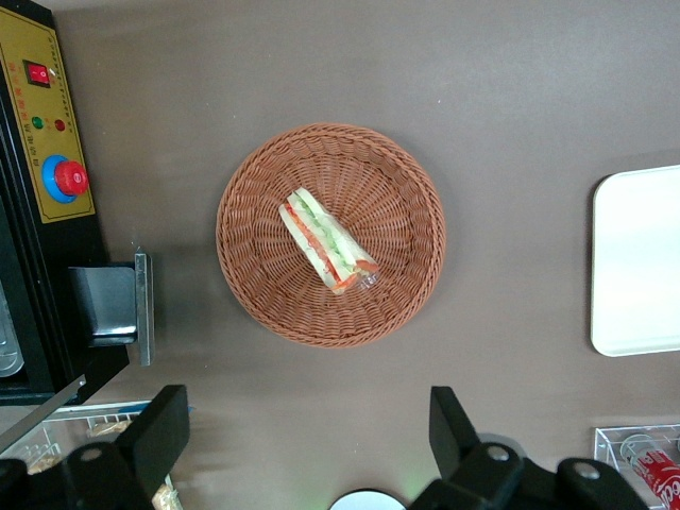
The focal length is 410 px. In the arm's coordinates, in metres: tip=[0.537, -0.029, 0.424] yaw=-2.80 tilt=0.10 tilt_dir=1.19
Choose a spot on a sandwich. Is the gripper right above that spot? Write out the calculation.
Sandwich: at (324, 240)
Where the gripper would land: (350, 235)
Gap right in the picture ≈ -0.029 m
Gap up in the picture ≈ -0.004 m
Picture right, in the arm's axes = (cos(yaw), sin(yaw)) = (cos(-2.80), sin(-2.80)) = (-0.942, -0.335)
Picture up, in the arm's axes = (-sin(yaw), cos(yaw)) = (0.335, -0.942)
Move = gap right × picture right + gap up × picture up = -0.029 × (-0.942, -0.335) + (-0.004) × (0.335, -0.942) = (0.026, 0.013) m
Goal = tip + move = (0.537, -0.029) + (0.026, 0.013) = (0.563, -0.016) m
Length of the move = √(0.026² + 0.013²) = 0.029 m
Lined up (within 0.02 m)? 0.029 ≥ 0.02, so no
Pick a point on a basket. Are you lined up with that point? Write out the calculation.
Basket: at (405, 287)
Where the gripper would land: (350, 235)
Gap right in the picture ≈ 0.072 m
Gap up in the picture ≈ -0.081 m
Picture right, in the arm's axes = (cos(yaw), sin(yaw)) = (cos(-2.80), sin(-2.80)) = (-0.942, -0.335)
Picture up, in the arm's axes = (-sin(yaw), cos(yaw)) = (0.335, -0.942)
Move = gap right × picture right + gap up × picture up = 0.072 × (-0.942, -0.335) + (-0.081) × (0.335, -0.942) = (-0.095, 0.052) m
Goal = tip + move = (0.537, -0.029) + (-0.095, 0.052) = (0.442, 0.023) m
Length of the move = √((-0.095)² + 0.052²) = 0.108 m
Lined up (within 0.02 m)? 0.108 ≥ 0.02, so no
